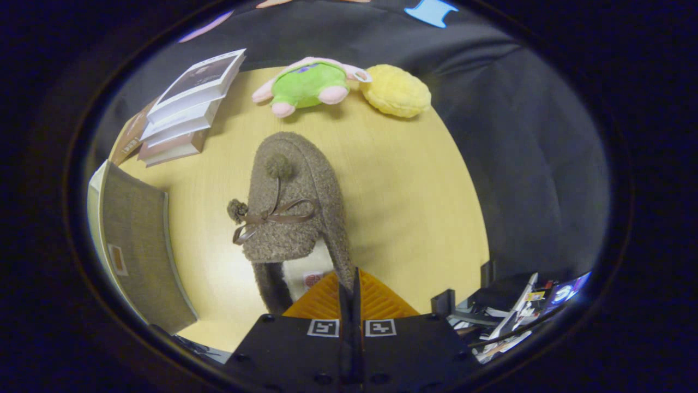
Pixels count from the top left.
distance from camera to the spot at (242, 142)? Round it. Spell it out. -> Twenty-six centimetres.
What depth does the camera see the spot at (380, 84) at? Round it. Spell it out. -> Thirty centimetres.
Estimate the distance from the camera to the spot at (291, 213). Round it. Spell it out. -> Twelve centimetres.
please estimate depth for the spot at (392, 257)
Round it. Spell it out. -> Twenty-eight centimetres.
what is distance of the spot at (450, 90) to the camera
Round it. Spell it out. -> Sixty-five centimetres.
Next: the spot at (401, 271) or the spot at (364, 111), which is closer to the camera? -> The spot at (401, 271).
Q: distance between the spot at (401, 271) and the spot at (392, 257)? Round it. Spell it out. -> Three centimetres.
